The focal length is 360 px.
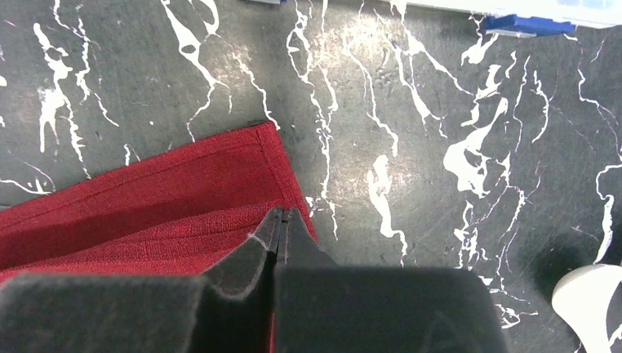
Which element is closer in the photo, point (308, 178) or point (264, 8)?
point (264, 8)

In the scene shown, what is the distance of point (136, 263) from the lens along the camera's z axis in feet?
0.640

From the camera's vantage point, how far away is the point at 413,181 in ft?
0.688

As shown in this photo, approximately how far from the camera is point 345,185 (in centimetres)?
20.7

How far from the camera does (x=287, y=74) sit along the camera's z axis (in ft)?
0.605

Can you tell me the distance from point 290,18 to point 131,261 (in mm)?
158

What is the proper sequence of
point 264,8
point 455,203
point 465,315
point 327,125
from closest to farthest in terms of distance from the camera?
1. point 465,315
2. point 264,8
3. point 327,125
4. point 455,203

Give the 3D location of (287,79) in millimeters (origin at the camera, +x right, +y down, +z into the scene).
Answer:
(-12, -51, 185)

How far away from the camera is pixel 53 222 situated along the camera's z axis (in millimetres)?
196

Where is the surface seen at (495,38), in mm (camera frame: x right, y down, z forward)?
(97, -73, 188)

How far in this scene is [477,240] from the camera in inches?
8.92

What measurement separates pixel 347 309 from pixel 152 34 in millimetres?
182

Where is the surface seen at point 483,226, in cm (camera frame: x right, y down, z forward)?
(10.8, 3.1, 22.4)

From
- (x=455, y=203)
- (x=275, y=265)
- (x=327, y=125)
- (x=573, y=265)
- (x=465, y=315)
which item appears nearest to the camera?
(x=465, y=315)

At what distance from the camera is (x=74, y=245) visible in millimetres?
201

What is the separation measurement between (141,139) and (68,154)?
0.136 ft

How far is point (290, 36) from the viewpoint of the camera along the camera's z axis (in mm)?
178

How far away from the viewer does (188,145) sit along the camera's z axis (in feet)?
0.626

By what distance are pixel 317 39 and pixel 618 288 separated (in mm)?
264

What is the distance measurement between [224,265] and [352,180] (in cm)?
13.0

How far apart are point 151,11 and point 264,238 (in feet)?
0.437

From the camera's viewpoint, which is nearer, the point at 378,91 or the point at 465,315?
the point at 465,315

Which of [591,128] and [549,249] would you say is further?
[549,249]
